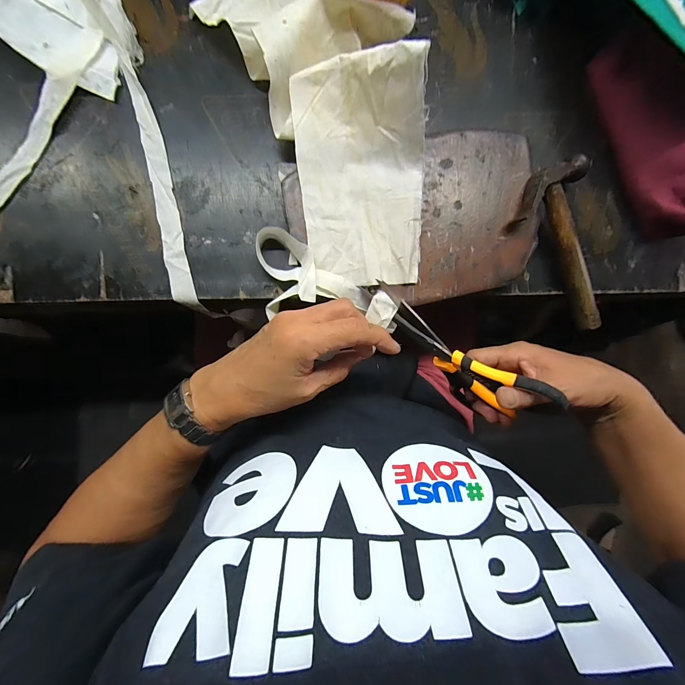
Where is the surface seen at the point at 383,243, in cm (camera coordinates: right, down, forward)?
(4.2, -10.3, 31.7)

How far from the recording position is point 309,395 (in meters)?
0.233

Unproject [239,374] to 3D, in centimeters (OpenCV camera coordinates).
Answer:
(-7.4, 2.3, 22.1)

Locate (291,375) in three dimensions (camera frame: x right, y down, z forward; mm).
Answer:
(-36, 23, 215)

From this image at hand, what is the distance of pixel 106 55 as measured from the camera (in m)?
0.296

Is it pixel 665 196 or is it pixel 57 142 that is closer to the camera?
pixel 57 142

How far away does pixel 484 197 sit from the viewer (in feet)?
1.094

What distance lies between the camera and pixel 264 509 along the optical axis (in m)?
0.183

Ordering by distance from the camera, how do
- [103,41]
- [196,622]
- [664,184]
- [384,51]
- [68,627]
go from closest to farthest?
[196,622] → [68,627] → [384,51] → [103,41] → [664,184]

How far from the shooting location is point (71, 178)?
29.9cm

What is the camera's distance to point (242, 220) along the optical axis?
0.320 meters

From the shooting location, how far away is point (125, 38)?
289 millimetres

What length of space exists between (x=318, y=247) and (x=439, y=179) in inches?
5.84

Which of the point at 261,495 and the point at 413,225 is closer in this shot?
the point at 261,495

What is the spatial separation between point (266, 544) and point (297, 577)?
2.3 cm

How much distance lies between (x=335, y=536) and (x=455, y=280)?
26.6cm

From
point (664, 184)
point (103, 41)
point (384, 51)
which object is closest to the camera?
point (384, 51)

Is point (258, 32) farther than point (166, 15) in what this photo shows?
No

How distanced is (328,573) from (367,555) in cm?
2.4

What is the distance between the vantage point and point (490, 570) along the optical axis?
16.6 centimetres

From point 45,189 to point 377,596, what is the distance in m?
0.434

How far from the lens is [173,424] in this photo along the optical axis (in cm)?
22.7

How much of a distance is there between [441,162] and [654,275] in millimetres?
304
